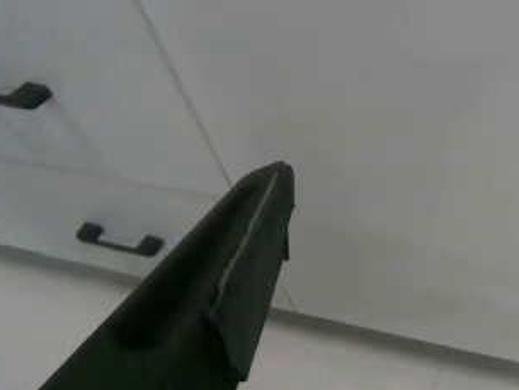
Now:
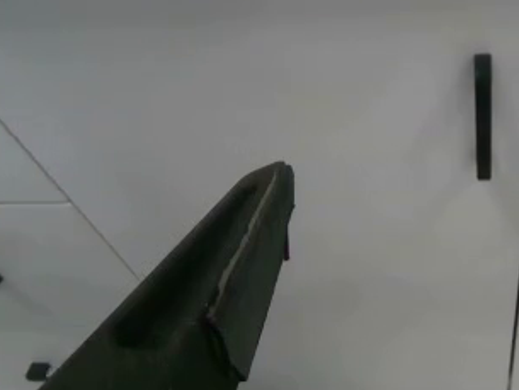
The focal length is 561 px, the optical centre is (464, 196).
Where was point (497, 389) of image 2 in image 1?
out of view
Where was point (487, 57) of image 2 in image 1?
out of view
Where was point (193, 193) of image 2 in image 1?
out of view
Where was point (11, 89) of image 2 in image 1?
out of view
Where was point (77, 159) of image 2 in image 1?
out of view
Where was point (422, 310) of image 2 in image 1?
out of view
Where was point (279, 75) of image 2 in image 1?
out of view
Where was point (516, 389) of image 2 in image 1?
out of view
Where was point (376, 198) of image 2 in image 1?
out of view
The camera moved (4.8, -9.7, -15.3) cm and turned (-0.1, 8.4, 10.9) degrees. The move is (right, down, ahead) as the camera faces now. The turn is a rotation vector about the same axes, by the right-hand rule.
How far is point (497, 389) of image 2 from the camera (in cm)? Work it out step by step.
In image 1: out of view, so can't triangulate
Depth by eye ≈ 73.6 cm
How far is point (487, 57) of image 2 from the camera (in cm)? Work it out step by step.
In image 1: out of view, so can't triangulate
Depth by eye ≈ 35.2 cm
